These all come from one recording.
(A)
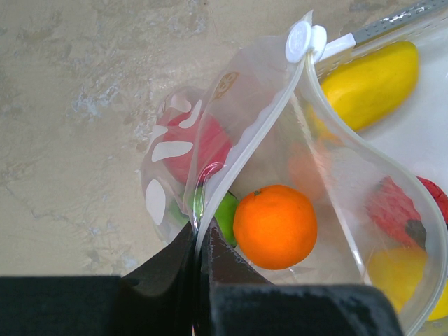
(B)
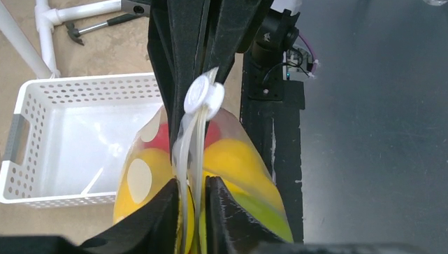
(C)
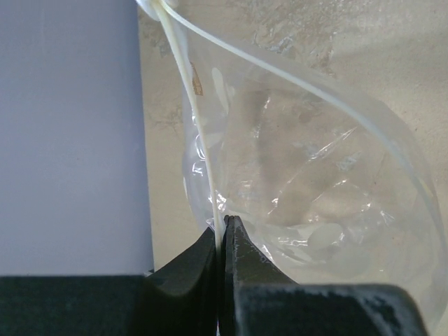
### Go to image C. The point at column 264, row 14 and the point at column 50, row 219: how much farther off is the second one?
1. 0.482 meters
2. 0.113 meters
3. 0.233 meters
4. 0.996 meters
2.

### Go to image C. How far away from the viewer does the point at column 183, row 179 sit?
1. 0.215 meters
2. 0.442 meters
2.

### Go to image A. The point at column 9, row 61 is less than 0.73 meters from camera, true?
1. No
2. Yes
2.

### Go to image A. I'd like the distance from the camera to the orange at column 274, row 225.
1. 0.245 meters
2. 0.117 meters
1.

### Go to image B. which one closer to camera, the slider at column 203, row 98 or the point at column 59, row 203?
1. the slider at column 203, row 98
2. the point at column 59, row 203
1.

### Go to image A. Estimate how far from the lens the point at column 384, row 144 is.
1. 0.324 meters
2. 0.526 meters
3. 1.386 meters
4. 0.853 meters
1.

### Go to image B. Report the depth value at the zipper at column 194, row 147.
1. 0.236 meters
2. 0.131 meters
2.

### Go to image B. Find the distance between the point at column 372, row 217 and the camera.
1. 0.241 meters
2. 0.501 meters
2.

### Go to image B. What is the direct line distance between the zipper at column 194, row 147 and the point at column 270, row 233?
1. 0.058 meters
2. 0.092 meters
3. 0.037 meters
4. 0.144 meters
1.

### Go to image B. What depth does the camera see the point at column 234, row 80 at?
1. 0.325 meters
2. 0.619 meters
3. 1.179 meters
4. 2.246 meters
2.

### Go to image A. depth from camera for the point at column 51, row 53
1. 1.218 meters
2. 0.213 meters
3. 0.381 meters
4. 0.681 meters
3.

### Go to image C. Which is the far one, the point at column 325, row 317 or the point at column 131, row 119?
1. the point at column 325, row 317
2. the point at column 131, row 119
2.

